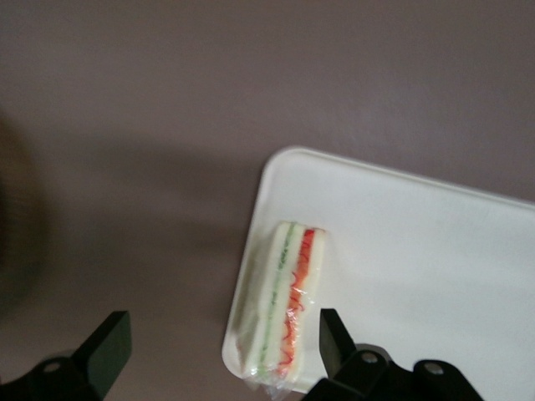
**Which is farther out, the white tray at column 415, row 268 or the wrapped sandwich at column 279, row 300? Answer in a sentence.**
Comparing how far the white tray at column 415, row 268 and the wrapped sandwich at column 279, row 300 are from the camera, the farther is the white tray.

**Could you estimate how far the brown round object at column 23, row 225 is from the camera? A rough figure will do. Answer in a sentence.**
The brown round object at column 23, row 225 is at a depth of 353 mm.

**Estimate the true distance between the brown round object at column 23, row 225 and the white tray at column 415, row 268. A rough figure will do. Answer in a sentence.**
The 3D distance between the brown round object at column 23, row 225 and the white tray at column 415, row 268 comes to 428 mm.

